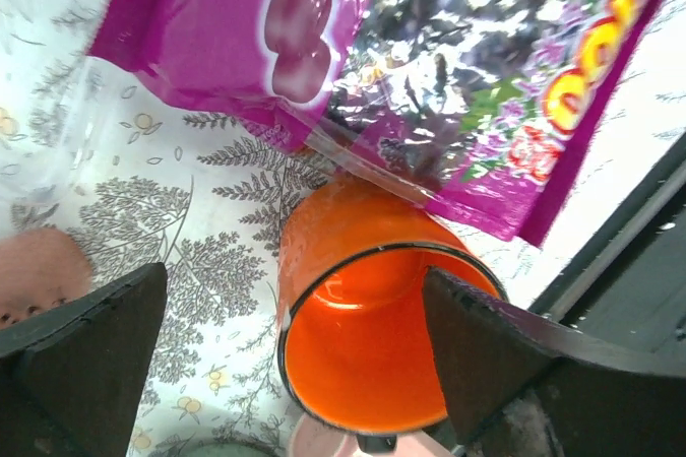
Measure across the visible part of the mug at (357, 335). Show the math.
Physical size ≈ 9.0 cm
Edge pixels: (315, 418), (421, 212)
Size in pixels = √((421 − 315)² + (418 − 212)²) = 232 px
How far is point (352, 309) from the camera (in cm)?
23.9
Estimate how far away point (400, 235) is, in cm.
14.7
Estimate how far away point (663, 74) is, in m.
0.210
